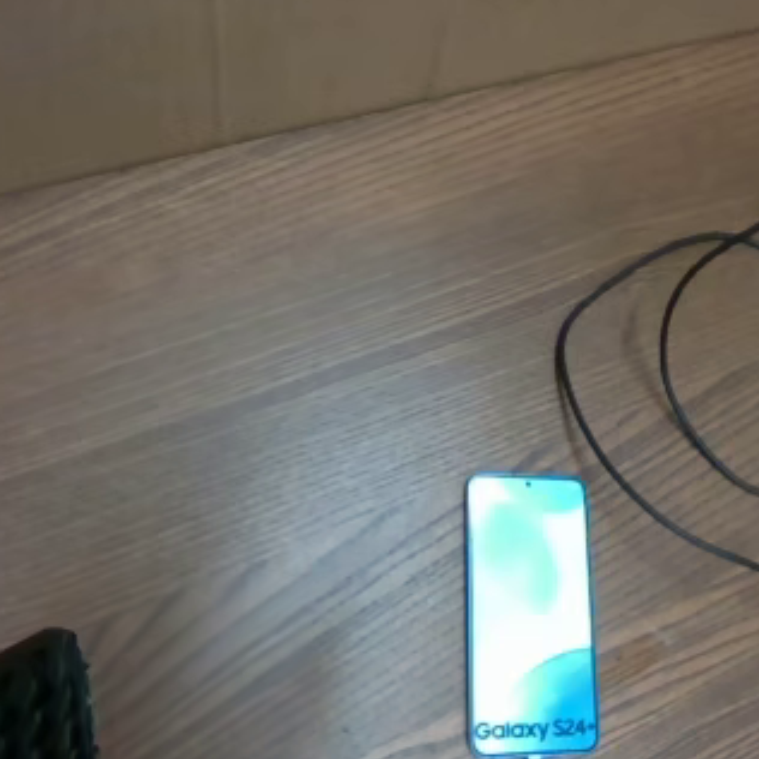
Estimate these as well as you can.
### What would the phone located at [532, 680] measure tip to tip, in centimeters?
15.6 cm

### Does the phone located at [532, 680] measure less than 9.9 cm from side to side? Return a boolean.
true

